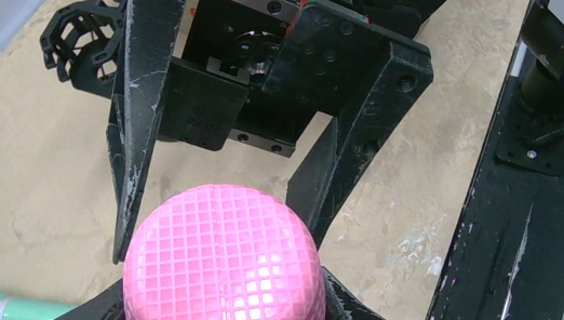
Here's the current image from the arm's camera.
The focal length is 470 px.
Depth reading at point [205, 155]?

57.8 cm

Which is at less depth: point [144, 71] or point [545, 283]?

Point [144, 71]

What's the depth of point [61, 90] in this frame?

65.8 cm

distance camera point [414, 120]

57.9 cm

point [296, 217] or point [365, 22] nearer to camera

Point [296, 217]

